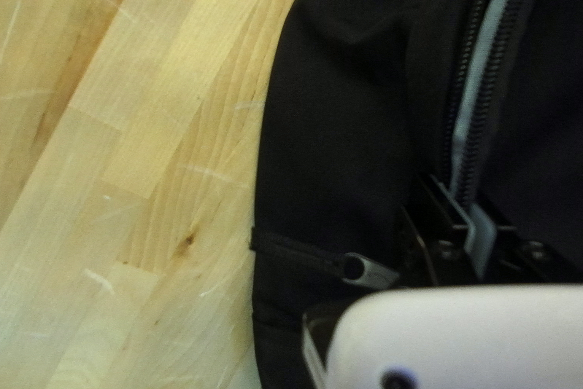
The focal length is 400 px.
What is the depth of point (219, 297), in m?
0.265
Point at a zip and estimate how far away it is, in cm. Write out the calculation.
Location: (476, 79)
Endpoints: (450, 93), (491, 104)
Size in the image = √((491 − 450)² + (104 − 93)²) = 42 px
Actual size ≈ 1.4 cm
Distance from the camera = focal length × actual size / size in the image = 400 × 1.4 / 42 = 13.3 cm
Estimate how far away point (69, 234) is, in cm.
21.5
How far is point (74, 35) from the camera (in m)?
0.191
